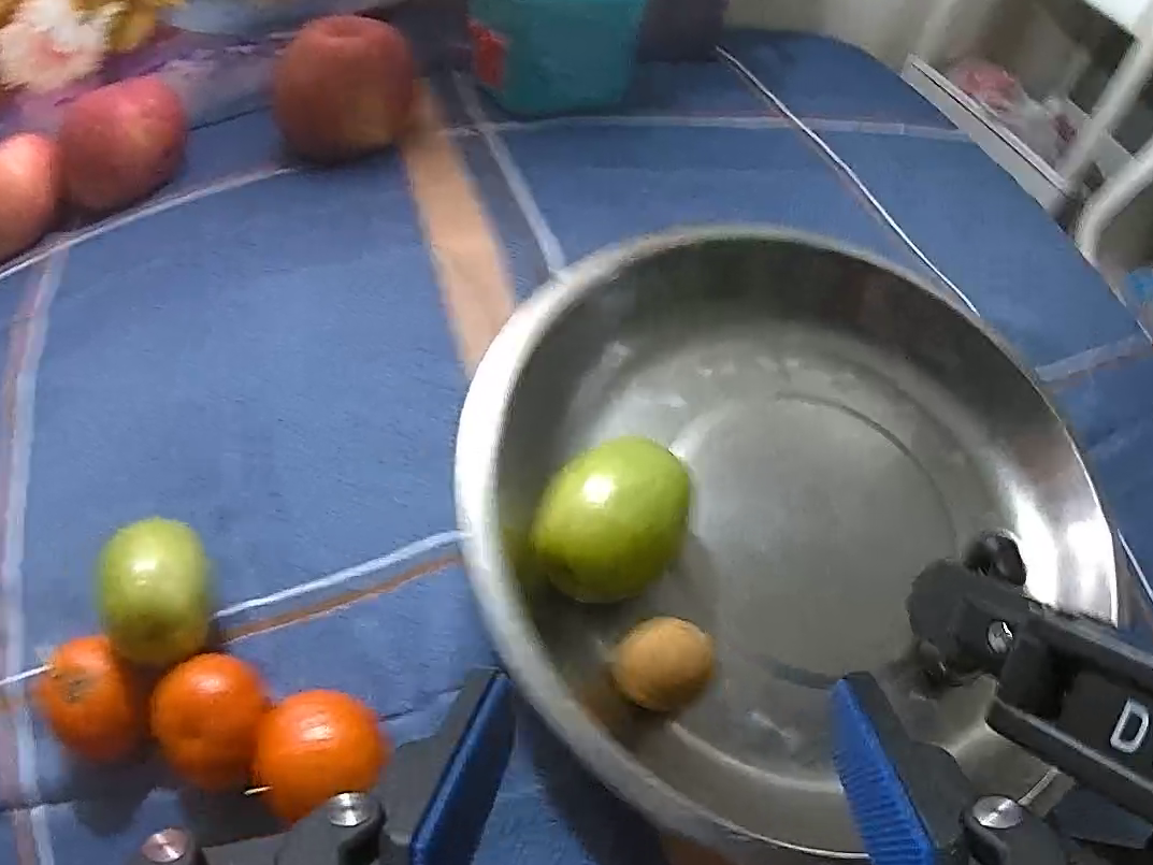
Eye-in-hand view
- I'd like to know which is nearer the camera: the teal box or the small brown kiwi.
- The small brown kiwi
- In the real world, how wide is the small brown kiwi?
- 28 mm
